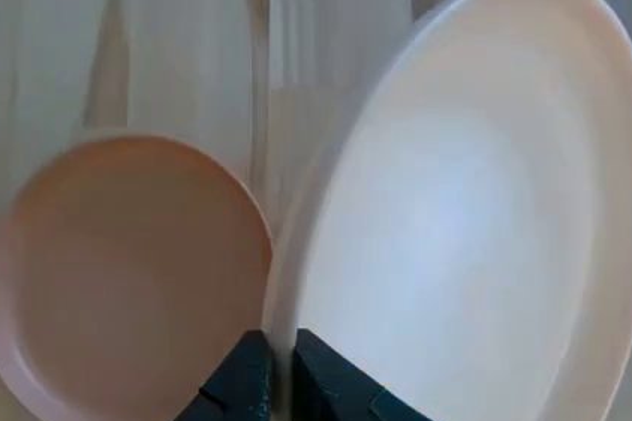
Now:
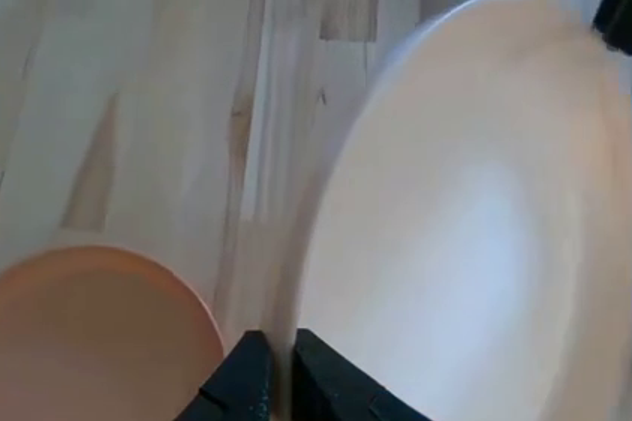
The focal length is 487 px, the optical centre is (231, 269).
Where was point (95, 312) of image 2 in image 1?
[130, 207]
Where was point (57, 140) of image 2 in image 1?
[66, 33]
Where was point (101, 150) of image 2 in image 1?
[112, 37]
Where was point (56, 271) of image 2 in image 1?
[85, 170]
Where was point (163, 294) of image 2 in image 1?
[198, 178]
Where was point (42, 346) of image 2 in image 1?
[83, 248]
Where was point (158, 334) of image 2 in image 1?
[197, 221]
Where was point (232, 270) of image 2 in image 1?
[268, 144]
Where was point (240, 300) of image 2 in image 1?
[279, 175]
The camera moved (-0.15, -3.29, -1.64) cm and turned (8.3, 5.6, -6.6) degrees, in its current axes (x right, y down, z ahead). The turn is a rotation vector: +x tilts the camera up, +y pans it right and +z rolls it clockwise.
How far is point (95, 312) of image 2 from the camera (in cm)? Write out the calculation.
In image 1: (130, 207)
Lens distortion: small
Corrected for the turn = (130, 207) rotated by (-8.3, -5.6, 6.6) degrees = (84, 263)
Shift in y = 263 − 312 = -49 px
Pixels from centre = 263 − 269 = -6 px
Depth = (focal length × move down − pixels from centre × move ahead) / shift = (487 × (-3.29) − (-6) × (-1.64)) / (-49) = (-1602.23 − 9.84) / (-49) = -1612.07 / (-49) = 32.9 cm
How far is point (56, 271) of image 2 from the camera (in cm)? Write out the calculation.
In image 1: (85, 170)
Lens distortion: small
Corrected for the turn = (85, 170) rotated by (-8.3, -5.6, 6.6) degrees = (44, 221)
Shift in y = 221 − 271 = -50 px
Pixels from centre = 221 − 269 = -48 px
Depth = (focal length × move down − pixels from centre × move ahead) / shift = (487 × (-3.29) − (-48) × (-1.64)) / (-50) = (-1602.23 − 78.72) / (-50) = -1680.95 / (-50) = 33.6 cm
